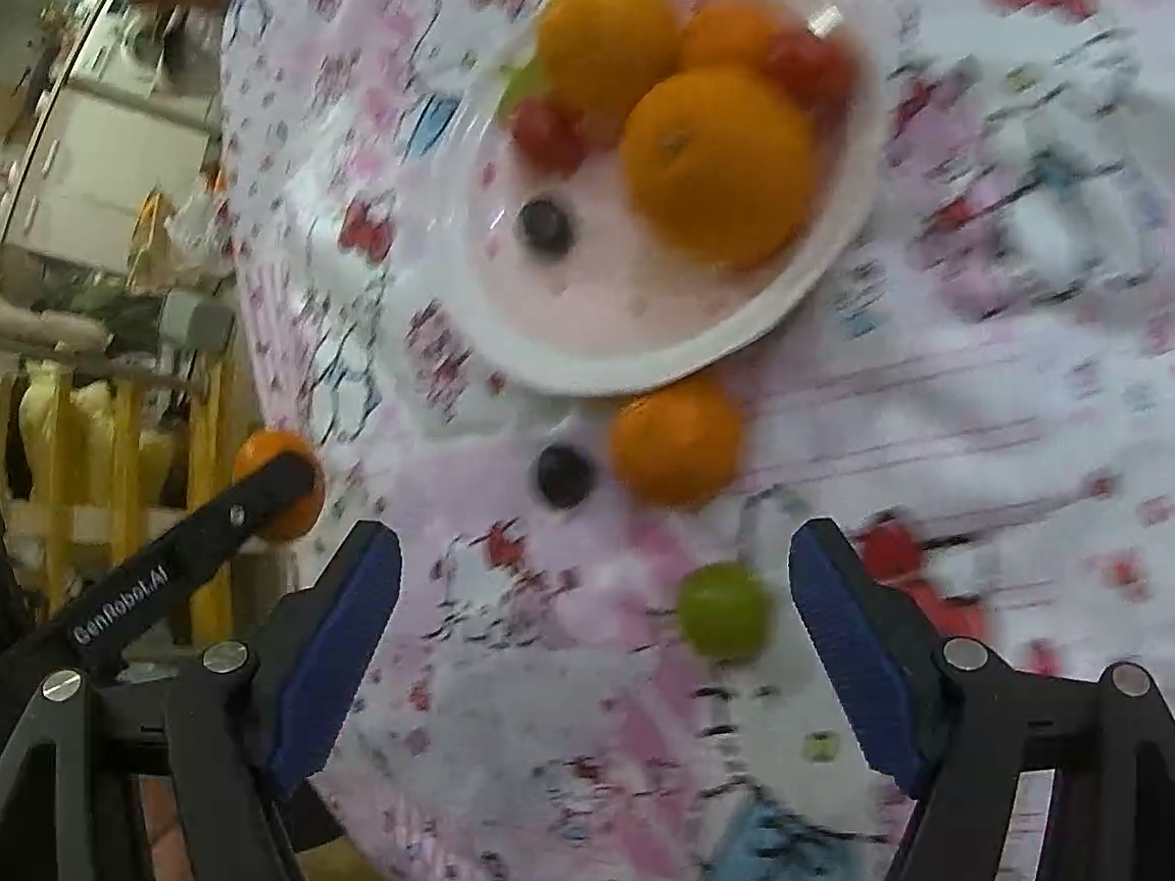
Which of the loose mandarin @ (x=677, y=440) and the plate @ (x=578, y=351) is at the greater distance from the camera? Answer in JSON. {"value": "plate"}
Which of the green grape @ (x=724, y=608) and the dark grape @ (x=544, y=224) is at the greater distance from the camera? Answer in JSON. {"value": "dark grape"}
How long would a straight line from the plate @ (x=578, y=351) to the dark grape @ (x=544, y=224) be? Measure in cm. Answer in JSON. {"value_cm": 5.7}
Width of the loose mandarin @ (x=677, y=440) please. Measure in cm. Answer in JSON. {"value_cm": 4.4}
